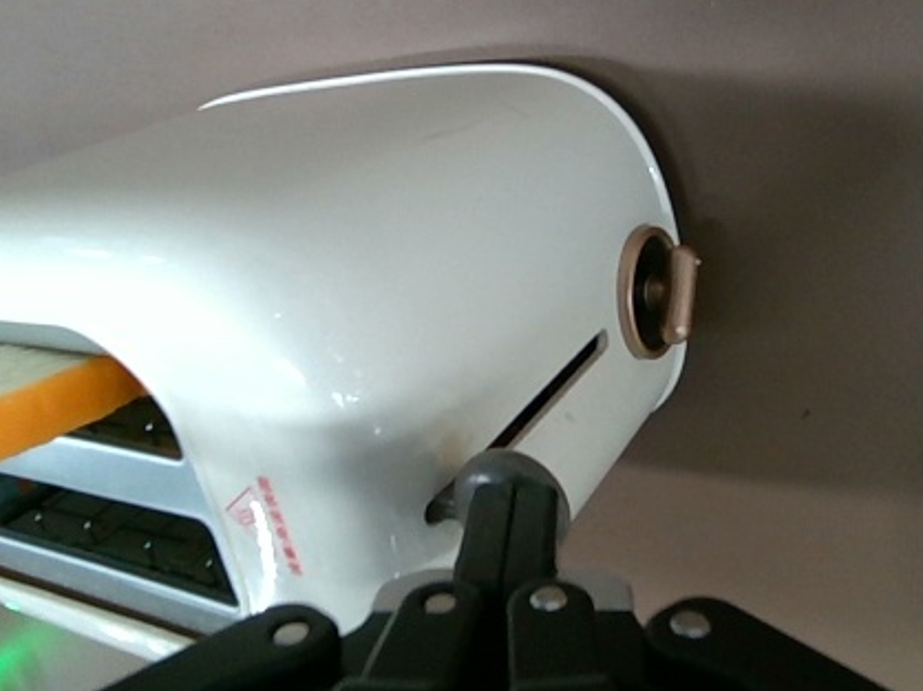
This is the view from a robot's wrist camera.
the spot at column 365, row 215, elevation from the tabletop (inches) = 4.8
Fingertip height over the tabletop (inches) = 5.9
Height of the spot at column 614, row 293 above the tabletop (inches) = 2.4
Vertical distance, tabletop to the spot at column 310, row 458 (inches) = 6.3
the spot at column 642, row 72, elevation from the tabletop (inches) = 0.0
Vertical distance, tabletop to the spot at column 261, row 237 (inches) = 5.6
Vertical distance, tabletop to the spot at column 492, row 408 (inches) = 4.9
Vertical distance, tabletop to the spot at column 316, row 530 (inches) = 6.4
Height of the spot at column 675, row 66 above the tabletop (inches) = 0.0
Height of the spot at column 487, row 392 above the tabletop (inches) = 4.9
